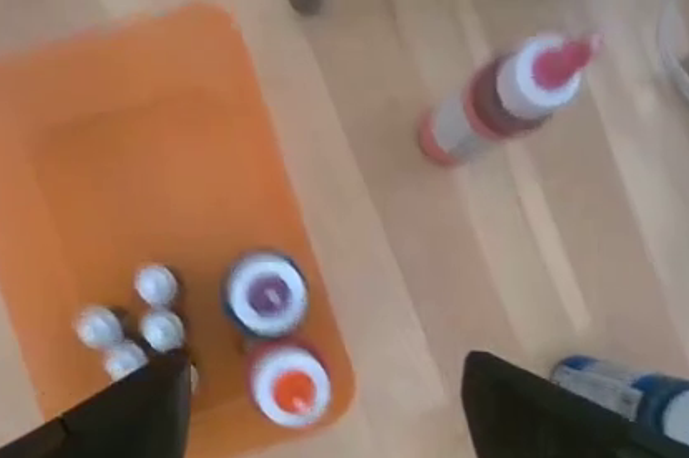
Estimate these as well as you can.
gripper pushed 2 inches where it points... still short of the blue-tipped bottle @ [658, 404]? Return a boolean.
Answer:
True
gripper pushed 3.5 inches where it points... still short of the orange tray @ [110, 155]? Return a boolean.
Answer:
True
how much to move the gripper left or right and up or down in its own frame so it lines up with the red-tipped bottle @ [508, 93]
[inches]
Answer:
right: 3.0, up: 2.2
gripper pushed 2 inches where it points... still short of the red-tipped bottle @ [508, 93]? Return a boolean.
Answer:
True
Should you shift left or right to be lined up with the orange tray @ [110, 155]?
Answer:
left
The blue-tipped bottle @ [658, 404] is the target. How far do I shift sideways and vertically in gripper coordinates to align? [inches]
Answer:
right: 5.9, down: 2.7
